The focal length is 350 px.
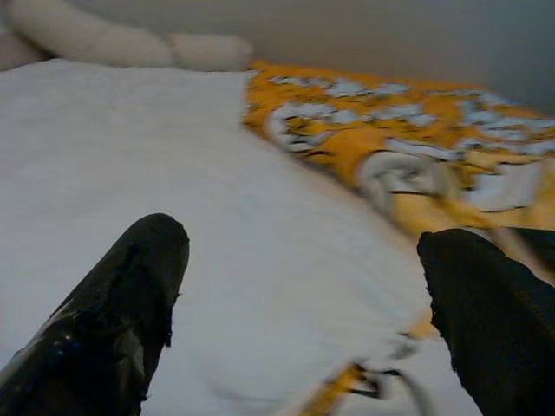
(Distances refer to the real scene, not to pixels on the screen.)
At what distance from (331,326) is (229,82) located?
2.839 ft

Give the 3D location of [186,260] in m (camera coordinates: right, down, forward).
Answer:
(-0.026, 0.016, 0.103)

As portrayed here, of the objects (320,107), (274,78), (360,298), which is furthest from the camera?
(274,78)

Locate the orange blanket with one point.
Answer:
(415, 147)

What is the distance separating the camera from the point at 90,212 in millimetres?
453

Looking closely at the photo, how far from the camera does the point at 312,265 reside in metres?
0.402

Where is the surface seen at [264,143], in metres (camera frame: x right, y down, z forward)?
(-0.021, -0.122, 0.683)

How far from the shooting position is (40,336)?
0.187ft

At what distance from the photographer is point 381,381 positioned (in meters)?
0.266

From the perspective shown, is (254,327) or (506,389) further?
(254,327)

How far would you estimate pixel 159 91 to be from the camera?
91.8 cm

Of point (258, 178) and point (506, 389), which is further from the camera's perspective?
point (258, 178)

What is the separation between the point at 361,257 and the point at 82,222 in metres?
0.342

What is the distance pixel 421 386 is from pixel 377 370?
0.106ft

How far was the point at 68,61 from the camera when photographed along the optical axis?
43.87 inches

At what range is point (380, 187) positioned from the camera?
1.562ft

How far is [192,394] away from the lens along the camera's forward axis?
276 millimetres

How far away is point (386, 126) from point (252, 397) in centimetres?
67.4
